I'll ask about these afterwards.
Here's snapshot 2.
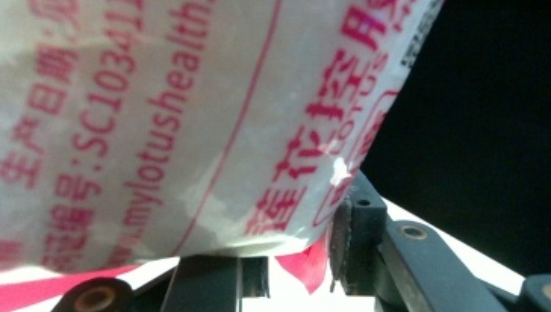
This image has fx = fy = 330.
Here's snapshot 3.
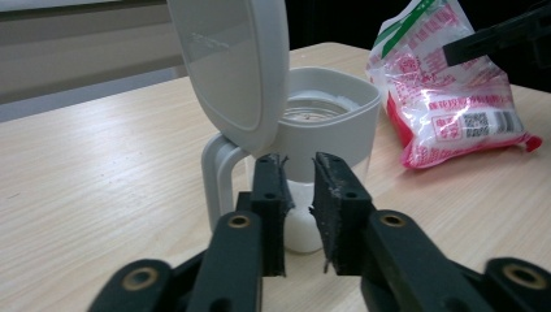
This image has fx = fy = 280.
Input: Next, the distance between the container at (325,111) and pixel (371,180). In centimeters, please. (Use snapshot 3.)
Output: Roughly 10.3 centimeters
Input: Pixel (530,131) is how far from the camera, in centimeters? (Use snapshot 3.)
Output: Roughly 32.7 centimeters
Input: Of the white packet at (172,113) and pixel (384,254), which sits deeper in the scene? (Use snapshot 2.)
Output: Pixel (384,254)
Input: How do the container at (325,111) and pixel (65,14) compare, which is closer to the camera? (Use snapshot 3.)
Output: The container at (325,111)
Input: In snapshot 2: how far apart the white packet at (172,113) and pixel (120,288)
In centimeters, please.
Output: Roughly 3.6 centimeters
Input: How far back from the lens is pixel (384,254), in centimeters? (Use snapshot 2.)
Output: Roughly 7.5 centimeters
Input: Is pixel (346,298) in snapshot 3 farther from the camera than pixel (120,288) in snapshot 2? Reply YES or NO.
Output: YES
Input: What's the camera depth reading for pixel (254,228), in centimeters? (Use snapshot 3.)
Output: Roughly 6.9 centimeters
